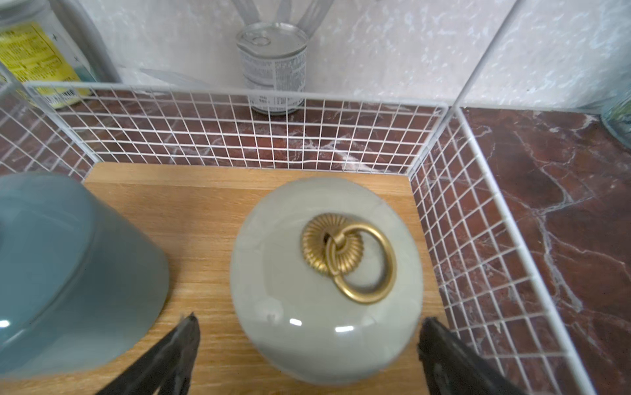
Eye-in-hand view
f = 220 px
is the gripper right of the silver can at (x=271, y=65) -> yes
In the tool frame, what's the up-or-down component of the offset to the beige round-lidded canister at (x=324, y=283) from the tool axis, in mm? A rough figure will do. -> up 33
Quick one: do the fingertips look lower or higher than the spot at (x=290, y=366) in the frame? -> higher
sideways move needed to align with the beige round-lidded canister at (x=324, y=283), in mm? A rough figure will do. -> right 5
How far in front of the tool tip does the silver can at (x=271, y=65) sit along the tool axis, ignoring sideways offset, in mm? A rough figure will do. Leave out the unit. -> 189
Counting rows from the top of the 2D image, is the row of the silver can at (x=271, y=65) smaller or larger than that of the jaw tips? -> smaller
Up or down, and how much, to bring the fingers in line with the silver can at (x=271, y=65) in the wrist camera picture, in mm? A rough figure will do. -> up 101
